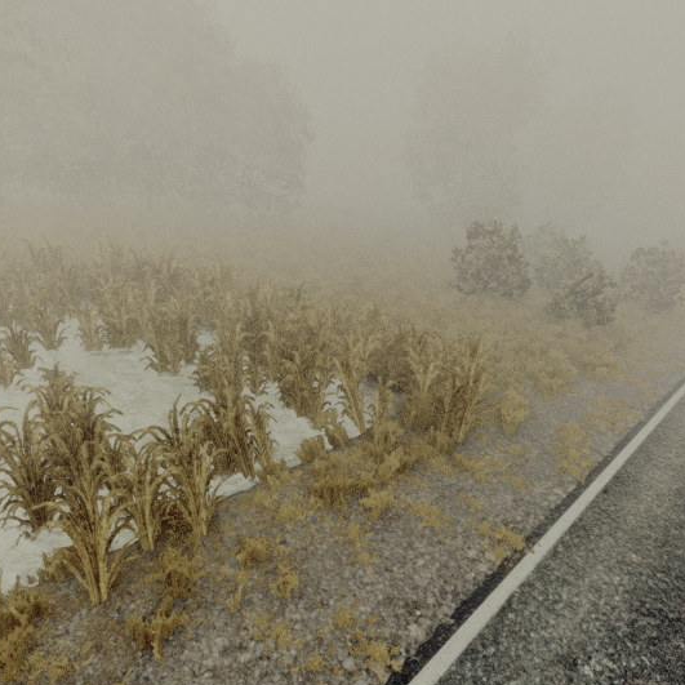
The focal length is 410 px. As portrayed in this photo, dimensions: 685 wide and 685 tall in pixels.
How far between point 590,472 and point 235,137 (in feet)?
100

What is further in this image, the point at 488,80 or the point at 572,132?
the point at 572,132

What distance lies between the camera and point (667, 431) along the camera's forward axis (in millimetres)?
9695

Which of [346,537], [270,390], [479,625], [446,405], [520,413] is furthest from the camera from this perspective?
[270,390]

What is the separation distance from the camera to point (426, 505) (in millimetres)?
6590

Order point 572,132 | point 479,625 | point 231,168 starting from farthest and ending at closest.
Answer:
point 572,132, point 231,168, point 479,625

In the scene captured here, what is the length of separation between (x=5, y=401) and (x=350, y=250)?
2186 cm

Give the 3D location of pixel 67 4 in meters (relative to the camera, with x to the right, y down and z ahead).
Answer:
(-15.33, -18.80, 23.23)

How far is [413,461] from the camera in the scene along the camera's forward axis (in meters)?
7.14

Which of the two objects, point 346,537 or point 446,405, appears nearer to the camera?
point 346,537

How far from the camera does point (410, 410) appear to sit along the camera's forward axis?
903 centimetres

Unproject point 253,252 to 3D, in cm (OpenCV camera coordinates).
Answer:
(-496, -498, 2298)

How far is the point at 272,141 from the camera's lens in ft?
105

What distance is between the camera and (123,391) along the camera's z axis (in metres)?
9.62

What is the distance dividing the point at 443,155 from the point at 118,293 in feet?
113

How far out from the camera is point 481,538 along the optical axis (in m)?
6.09

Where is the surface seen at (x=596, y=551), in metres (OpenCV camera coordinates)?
(3.64, 3.01, 5.90)

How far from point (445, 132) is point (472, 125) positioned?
7.10 meters

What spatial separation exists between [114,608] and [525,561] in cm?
514

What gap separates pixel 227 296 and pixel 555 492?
9.14 metres

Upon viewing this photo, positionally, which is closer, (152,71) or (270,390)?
(270,390)

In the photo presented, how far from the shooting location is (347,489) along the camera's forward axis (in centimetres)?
643
